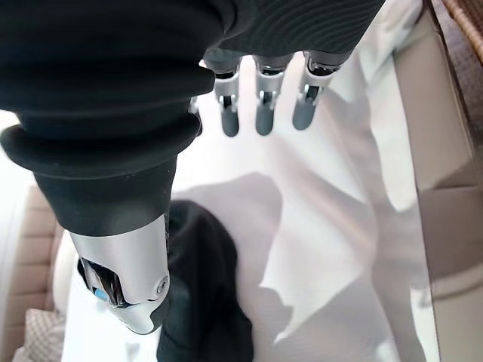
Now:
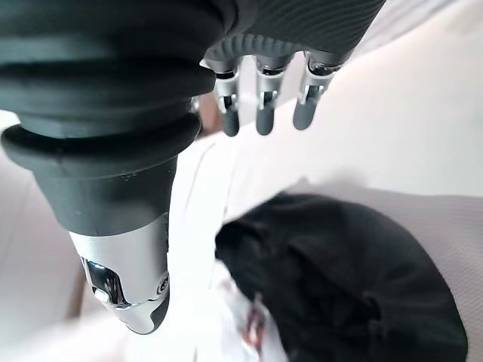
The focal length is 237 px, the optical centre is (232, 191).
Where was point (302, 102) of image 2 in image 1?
on the gripper
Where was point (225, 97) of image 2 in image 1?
on the gripper
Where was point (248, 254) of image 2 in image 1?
hidden
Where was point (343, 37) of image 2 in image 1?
on the gripper
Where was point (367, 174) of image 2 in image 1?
[207, 170]
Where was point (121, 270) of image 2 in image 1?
on the gripper
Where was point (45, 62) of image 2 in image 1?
on the gripper
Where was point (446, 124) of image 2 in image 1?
[247, 119]
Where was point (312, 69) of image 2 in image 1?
on the gripper
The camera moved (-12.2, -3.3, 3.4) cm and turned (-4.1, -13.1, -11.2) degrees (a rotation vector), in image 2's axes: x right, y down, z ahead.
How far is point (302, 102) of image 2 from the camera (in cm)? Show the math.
Match in image 1: it moves with the camera, so can't triangulate
Depth ≈ 15.7 cm
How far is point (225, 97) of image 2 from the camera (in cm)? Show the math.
Match in image 1: it moves with the camera, so can't triangulate
Depth ≈ 14.5 cm
